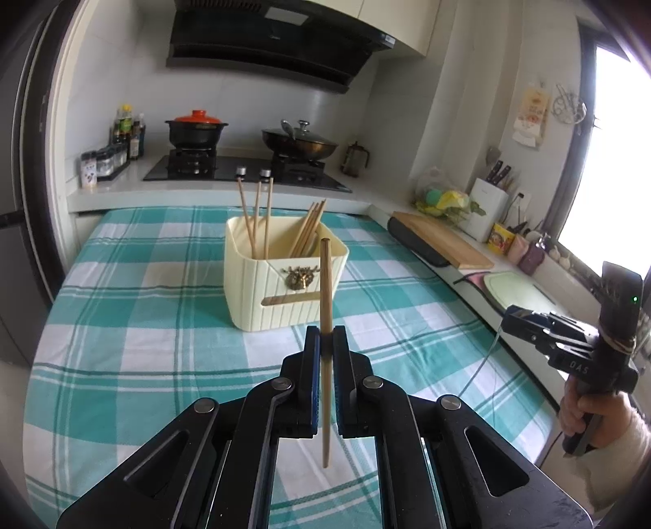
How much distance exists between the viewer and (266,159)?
1.174 meters

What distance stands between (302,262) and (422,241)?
19.01 inches

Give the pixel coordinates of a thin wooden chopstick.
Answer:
(325,285)

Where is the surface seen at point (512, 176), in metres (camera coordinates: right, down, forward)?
(0.806, -0.397, 0.794)

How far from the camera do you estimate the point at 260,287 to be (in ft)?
1.005

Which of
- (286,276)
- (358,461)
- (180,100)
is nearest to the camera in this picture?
(358,461)

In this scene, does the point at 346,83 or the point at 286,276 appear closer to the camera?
the point at 286,276

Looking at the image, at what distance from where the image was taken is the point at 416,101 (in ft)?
2.903

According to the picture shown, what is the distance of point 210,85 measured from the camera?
2.753 ft

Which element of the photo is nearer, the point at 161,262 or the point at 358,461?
the point at 358,461

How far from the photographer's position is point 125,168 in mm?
669

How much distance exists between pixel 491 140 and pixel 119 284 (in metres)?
1.357

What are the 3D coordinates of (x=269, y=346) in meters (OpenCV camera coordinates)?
(-0.076, 0.108, 0.335)

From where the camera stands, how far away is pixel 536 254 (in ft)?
2.386

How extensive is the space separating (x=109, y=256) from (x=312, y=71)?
112.2cm

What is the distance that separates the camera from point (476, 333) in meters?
0.472

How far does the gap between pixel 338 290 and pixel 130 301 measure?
1.254 feet

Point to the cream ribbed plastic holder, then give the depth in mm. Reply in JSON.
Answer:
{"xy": [281, 285], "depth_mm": 320}

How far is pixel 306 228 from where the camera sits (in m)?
0.417
